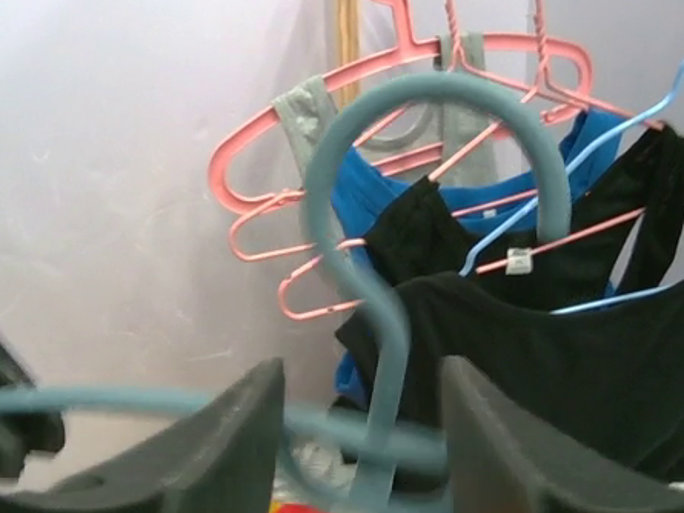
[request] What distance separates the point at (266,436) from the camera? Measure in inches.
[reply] ~4 in.
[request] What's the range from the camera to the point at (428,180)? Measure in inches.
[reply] ~15 in.
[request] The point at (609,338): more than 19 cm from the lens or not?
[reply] Yep.
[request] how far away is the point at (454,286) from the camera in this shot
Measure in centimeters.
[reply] ~34 cm.
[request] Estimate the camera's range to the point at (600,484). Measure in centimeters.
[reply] ~7 cm.
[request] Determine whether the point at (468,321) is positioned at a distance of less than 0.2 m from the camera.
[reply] Nope.
